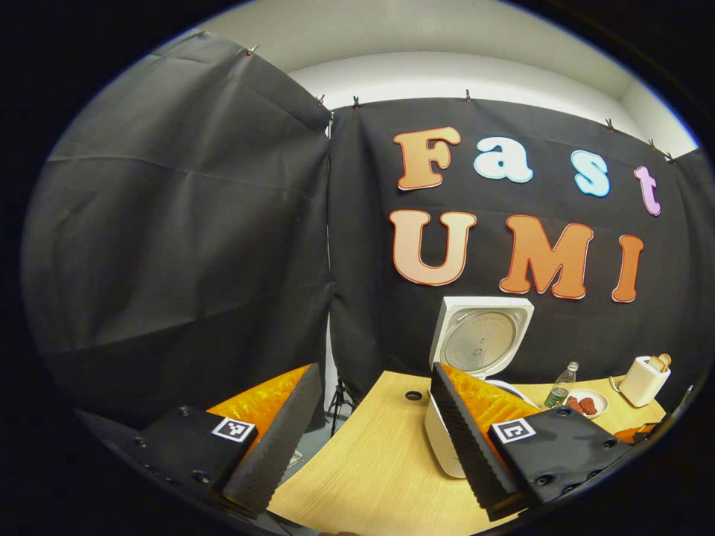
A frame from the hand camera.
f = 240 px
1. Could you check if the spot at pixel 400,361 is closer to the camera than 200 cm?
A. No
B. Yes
B
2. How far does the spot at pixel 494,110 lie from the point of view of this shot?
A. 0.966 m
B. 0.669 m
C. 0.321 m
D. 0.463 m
B
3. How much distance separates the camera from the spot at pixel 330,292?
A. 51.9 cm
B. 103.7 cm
B
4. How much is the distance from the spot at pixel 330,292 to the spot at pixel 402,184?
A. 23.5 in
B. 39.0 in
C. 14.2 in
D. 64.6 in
A
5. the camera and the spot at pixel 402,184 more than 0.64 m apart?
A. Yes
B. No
A
